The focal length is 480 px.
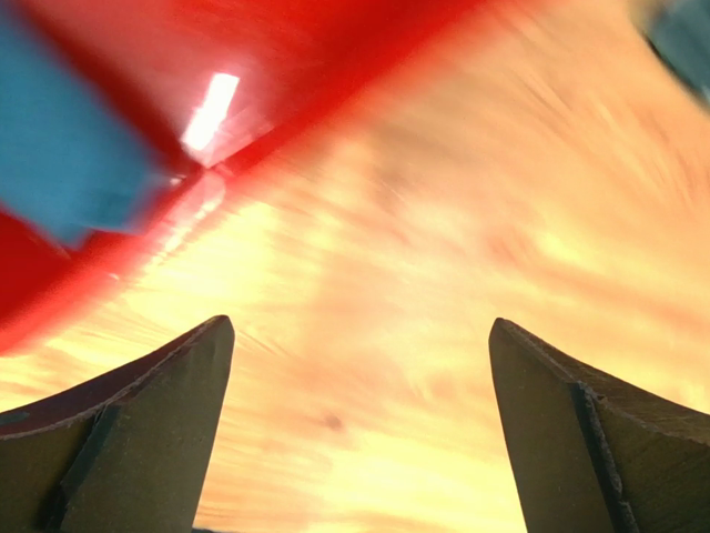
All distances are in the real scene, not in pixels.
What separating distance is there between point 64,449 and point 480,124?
0.27 meters

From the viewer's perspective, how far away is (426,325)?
1.043 ft

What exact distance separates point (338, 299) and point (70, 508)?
241mm

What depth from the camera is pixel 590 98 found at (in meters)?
0.28

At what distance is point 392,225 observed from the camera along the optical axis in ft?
0.97

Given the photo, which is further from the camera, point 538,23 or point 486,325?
point 486,325

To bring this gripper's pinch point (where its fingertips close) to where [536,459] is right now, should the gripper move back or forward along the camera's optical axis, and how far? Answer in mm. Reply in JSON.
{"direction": "back", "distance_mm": 41}

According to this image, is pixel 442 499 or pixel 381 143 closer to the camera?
pixel 381 143

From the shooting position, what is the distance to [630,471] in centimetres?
7.0

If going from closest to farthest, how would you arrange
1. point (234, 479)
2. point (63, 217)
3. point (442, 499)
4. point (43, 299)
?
1. point (63, 217)
2. point (43, 299)
3. point (234, 479)
4. point (442, 499)

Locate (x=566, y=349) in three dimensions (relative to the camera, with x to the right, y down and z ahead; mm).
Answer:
(150, 59, 334)

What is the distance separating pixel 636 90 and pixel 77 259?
1.144ft

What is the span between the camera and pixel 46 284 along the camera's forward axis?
0.29 m

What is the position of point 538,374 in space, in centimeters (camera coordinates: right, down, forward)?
(4.2, 2.5, 10.7)

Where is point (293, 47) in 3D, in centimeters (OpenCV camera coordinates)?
(-3.3, -11.8, 26.0)

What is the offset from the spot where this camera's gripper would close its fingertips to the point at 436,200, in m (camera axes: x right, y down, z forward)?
(0.048, -0.060, 0.143)

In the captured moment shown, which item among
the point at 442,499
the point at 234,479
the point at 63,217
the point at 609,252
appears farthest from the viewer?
the point at 442,499

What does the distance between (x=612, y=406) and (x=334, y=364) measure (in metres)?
0.25

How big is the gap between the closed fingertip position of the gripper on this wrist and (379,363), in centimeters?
18.1

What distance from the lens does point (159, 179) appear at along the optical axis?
0.894ft

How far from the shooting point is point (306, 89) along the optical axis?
0.27 m

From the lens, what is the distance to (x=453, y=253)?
0.997 ft

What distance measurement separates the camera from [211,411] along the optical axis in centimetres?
12.8

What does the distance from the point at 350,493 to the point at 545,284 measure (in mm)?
208

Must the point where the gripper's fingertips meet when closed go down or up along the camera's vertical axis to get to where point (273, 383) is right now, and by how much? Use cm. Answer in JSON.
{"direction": "down", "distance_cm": 5.9}

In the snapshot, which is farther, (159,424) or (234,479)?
(234,479)

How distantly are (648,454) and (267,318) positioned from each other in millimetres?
259
